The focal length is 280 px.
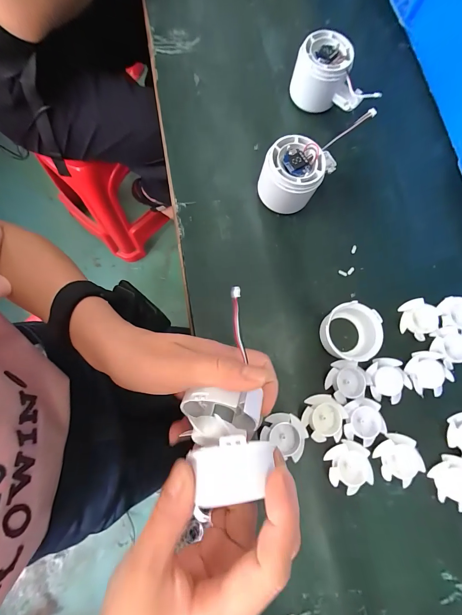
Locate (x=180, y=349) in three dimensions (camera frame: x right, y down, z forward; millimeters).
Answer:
(-32, 27, 179)

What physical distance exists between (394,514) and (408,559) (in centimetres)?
3.6

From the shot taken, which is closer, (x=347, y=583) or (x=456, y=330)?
(x=347, y=583)

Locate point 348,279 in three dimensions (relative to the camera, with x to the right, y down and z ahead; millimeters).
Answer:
(126, -30, 301)

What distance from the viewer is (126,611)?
0.14 m

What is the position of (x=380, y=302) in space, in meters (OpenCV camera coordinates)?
(0.160, -0.006, 0.299)

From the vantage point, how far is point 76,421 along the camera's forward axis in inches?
15.30

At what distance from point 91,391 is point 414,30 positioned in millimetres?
643

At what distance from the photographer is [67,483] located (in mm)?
377

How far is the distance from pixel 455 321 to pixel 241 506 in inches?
10.65

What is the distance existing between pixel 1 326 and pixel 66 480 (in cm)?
24.5

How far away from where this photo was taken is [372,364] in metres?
0.27

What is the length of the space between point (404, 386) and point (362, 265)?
0.423 feet

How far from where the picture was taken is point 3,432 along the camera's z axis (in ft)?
0.71

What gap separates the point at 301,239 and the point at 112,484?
16.37 inches

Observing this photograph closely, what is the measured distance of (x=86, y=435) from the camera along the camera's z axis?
0.39m

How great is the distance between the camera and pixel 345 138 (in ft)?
1.09

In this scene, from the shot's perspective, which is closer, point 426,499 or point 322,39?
point 426,499

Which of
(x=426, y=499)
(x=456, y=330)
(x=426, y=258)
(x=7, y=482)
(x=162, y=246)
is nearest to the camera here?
(x=7, y=482)

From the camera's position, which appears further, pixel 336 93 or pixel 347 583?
pixel 336 93

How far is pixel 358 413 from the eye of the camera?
0.27m

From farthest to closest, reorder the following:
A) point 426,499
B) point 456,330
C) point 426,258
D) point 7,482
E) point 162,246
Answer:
point 162,246
point 426,258
point 456,330
point 426,499
point 7,482

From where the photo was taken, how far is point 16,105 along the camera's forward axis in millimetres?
474
